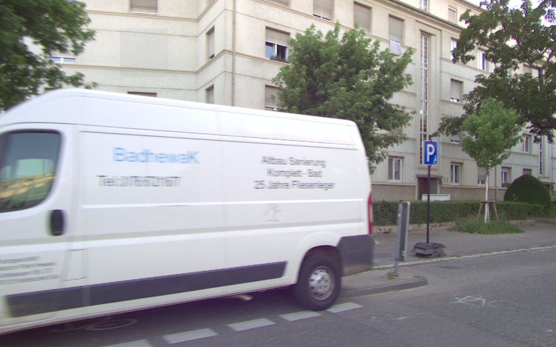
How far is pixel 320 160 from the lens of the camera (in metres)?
4.97

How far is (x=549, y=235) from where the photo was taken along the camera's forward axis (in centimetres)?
1506

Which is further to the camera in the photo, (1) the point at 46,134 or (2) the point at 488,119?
(2) the point at 488,119

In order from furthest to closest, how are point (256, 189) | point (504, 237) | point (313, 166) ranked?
point (504, 237) > point (313, 166) > point (256, 189)

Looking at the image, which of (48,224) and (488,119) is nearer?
(48,224)

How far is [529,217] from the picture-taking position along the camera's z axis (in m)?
22.8

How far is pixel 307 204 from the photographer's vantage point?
15.7 ft

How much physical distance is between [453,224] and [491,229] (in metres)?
1.37

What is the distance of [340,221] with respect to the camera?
5060 mm

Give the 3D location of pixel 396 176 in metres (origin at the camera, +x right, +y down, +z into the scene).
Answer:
(7.94, 0.22, 26.08)

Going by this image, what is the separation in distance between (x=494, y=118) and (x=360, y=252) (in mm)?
14425

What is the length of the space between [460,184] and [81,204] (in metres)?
30.8

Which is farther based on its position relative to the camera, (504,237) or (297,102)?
(504,237)

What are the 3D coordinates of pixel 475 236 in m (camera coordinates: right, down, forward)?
(6.97, 2.16, 13.71)

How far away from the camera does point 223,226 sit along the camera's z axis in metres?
4.12

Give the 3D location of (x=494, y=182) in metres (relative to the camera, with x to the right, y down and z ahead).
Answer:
(17.94, 0.74, 32.48)

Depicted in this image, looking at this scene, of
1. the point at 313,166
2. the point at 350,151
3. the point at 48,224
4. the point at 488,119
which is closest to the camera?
the point at 48,224

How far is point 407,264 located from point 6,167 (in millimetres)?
7587

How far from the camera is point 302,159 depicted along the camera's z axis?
15.8ft

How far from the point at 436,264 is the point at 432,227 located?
8255 millimetres

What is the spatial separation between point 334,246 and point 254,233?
4.15ft

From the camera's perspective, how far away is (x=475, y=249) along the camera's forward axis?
11.0 meters

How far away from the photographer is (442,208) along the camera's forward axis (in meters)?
16.8
